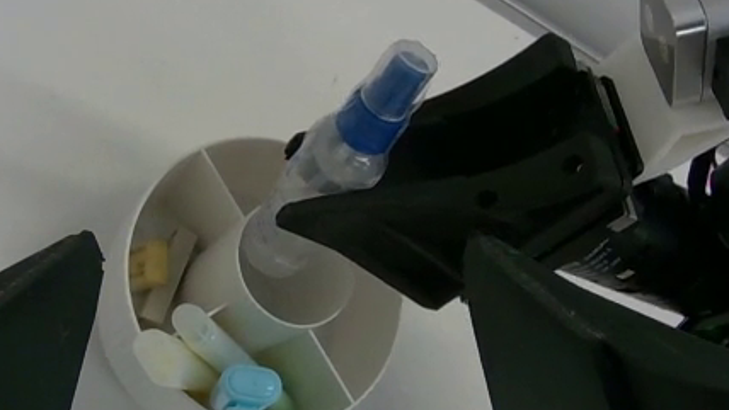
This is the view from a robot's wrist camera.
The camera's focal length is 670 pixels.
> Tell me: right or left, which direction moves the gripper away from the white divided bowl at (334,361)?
left
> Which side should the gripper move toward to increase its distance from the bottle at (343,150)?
left
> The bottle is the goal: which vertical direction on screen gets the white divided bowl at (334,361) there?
up
